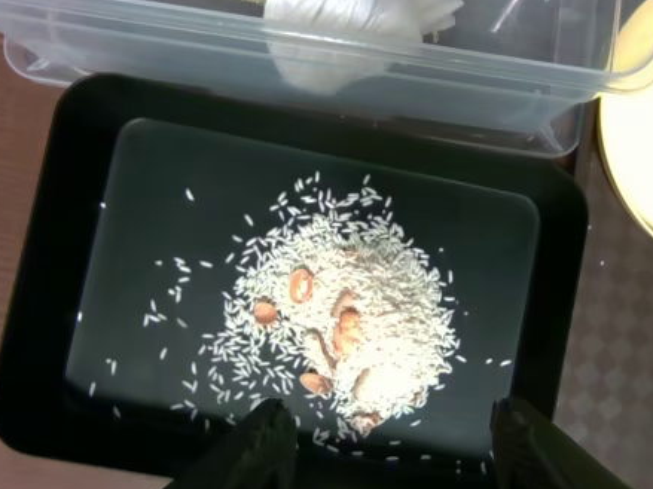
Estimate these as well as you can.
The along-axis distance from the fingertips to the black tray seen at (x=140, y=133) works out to 201mm.
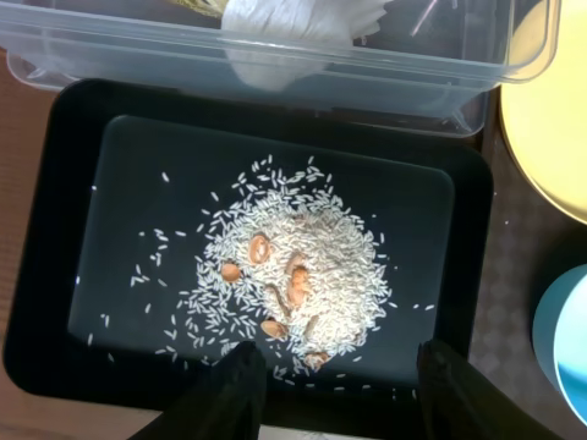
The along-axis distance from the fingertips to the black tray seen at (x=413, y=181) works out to 195mm.
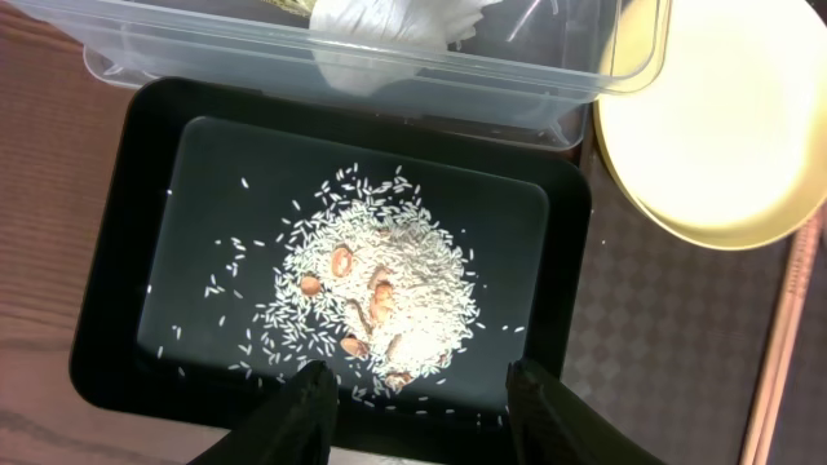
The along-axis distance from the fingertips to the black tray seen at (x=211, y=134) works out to 199mm.
